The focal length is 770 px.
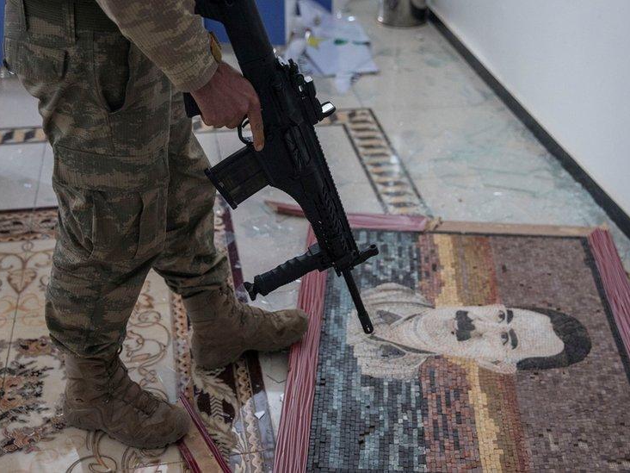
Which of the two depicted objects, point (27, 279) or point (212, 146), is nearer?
point (27, 279)

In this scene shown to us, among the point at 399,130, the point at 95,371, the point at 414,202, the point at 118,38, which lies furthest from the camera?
the point at 399,130

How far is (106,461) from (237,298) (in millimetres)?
542

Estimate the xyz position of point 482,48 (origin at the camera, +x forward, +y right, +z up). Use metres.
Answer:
(3.21, 0.71, 0.79)

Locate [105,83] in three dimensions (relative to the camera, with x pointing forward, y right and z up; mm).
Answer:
(1253, -338, 247)

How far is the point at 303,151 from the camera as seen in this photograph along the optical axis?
143 centimetres

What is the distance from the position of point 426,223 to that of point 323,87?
1.11 m

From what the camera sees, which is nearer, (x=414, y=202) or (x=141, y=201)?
(x=141, y=201)

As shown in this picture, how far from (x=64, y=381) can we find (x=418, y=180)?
130 centimetres

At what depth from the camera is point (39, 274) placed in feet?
6.72

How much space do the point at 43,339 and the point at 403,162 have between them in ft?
4.35

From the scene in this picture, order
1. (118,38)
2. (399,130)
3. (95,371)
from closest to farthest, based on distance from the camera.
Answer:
1. (118,38)
2. (95,371)
3. (399,130)

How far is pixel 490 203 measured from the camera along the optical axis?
239cm

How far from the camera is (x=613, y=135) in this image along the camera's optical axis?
2.30 meters

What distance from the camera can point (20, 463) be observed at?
1533 millimetres

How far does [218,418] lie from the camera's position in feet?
5.36

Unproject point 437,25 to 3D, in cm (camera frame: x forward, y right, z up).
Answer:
(370, 59, 102)

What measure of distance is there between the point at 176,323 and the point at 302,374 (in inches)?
14.7

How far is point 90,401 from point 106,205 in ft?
1.44

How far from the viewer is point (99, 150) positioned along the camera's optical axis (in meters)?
1.30

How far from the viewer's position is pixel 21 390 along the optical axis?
1.70m

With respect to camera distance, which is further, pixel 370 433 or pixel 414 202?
pixel 414 202

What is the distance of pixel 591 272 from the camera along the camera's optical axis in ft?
6.72
